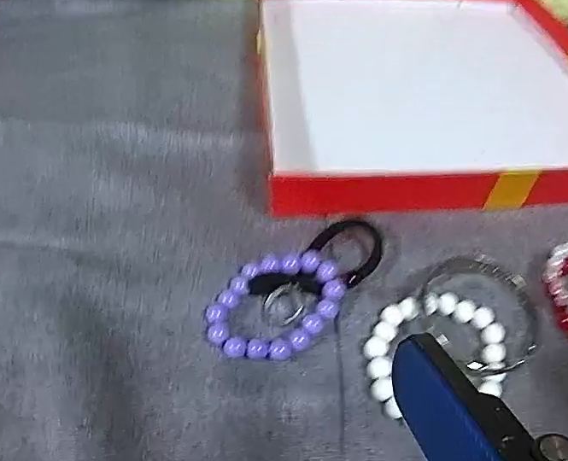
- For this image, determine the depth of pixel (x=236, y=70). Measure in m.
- 0.378 metres
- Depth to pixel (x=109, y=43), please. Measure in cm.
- 40.9 centimetres
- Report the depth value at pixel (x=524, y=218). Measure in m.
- 0.274 metres
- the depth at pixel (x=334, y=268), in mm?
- 234 millimetres
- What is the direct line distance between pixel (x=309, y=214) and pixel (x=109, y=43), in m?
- 0.257 metres
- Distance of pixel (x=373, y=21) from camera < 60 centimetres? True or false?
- True
